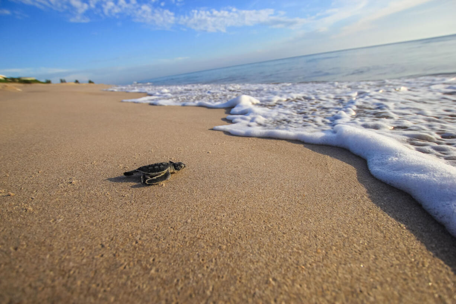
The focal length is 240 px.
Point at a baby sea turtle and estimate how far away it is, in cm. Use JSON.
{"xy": [156, 171], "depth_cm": 27.9}
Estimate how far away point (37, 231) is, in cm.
20.7
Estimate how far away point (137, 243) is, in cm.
20.2
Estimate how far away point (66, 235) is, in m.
0.206
